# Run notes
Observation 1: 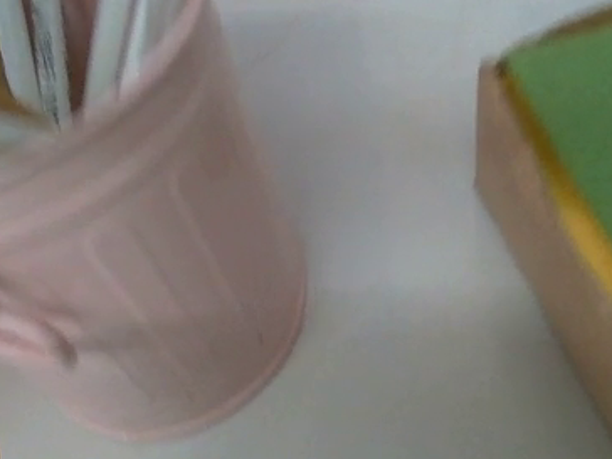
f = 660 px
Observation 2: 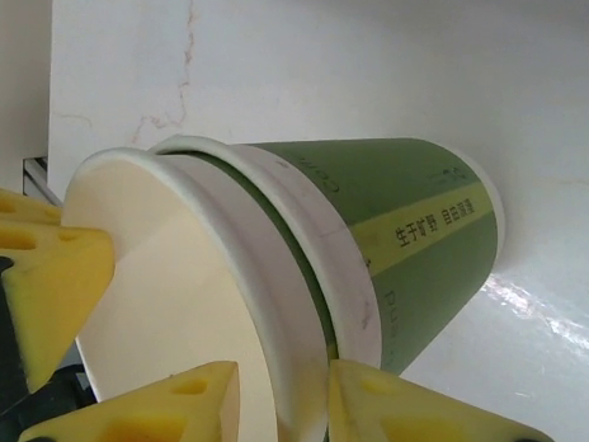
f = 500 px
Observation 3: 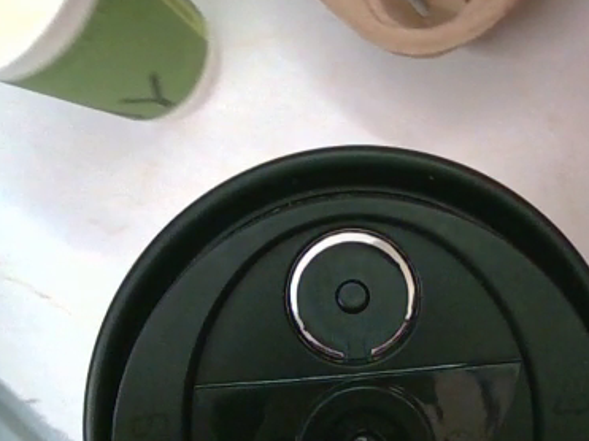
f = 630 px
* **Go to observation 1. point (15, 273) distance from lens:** 121 millimeters
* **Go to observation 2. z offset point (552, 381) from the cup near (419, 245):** 66 millimeters
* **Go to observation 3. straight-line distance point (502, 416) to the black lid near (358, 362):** 21 millimeters
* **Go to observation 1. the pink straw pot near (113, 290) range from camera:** 135 millimeters
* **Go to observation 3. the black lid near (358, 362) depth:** 85 millimeters
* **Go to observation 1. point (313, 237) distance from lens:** 228 millimeters
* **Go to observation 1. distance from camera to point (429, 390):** 189 millimeters
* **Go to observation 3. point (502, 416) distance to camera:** 82 millimeters
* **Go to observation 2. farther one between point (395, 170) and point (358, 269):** point (395, 170)
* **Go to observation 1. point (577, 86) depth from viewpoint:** 171 millimeters
